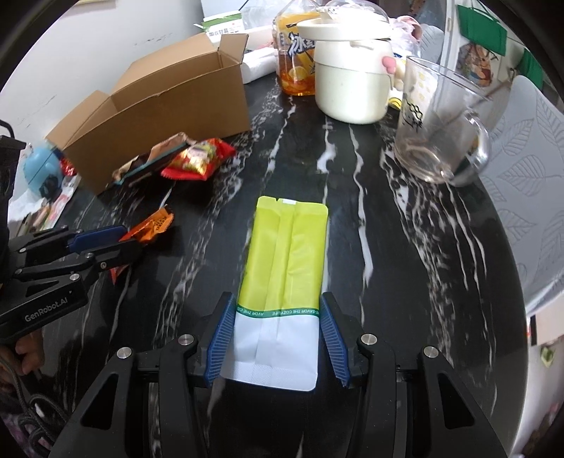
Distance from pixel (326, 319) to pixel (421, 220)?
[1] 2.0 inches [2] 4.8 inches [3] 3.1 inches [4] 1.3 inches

[2] 4.8 inches

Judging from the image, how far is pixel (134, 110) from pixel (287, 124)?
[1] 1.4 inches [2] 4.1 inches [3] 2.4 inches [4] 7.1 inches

[4] 7.1 inches

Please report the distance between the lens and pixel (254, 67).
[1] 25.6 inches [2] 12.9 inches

[2] 12.9 inches

